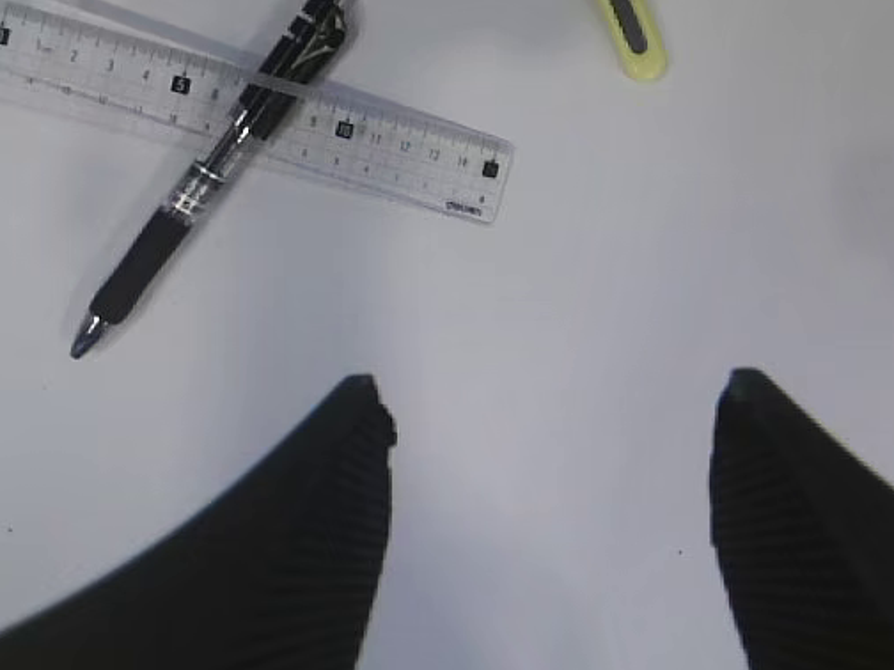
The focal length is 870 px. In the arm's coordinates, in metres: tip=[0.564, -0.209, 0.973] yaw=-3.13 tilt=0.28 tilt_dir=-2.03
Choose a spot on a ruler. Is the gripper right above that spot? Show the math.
Ruler: at (384, 149)
Where the gripper would land: (469, 196)
Gap right in the picture ≈ -0.028 m
Gap up in the picture ≈ 0.016 m
Picture right, in the arm's axes = (cos(yaw), sin(yaw)) = (cos(-3.13), sin(-3.13)) = (-1.000, -0.012)
Picture up, in the arm's axes = (-sin(yaw), cos(yaw)) = (0.012, -1.000)
Move = gap right * picture right + gap up * picture up = -0.028 * (-1.000, -0.012) + 0.016 * (0.012, -1.000) = (0.028, -0.016) m
Goal = tip + move = (0.564, -0.209) + (0.028, -0.016) = (0.592, -0.225) m
Length of the move = sqrt(0.028^2 + (-0.016)^2) = 0.032 m
Lined up (within 0.02 m)? 0.032 >= 0.02, so no
